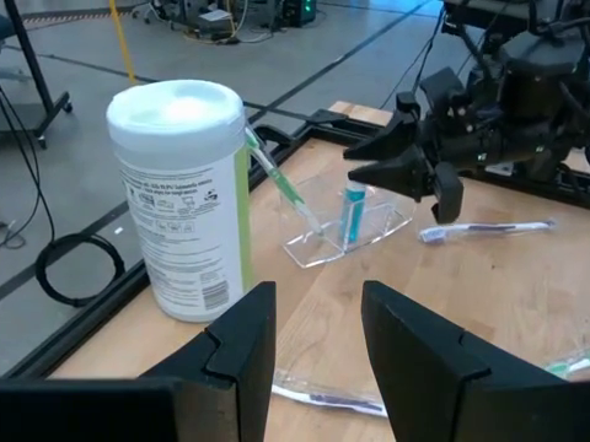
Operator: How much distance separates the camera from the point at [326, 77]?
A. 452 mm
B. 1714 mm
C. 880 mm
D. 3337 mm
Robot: D
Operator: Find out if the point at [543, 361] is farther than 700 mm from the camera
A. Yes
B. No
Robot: B
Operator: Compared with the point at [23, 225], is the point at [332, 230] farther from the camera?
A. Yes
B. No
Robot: B
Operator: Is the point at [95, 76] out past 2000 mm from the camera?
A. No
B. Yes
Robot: B
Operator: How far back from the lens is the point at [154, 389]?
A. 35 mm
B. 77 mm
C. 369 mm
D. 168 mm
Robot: A
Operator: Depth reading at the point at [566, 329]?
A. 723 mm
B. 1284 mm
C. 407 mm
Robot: C
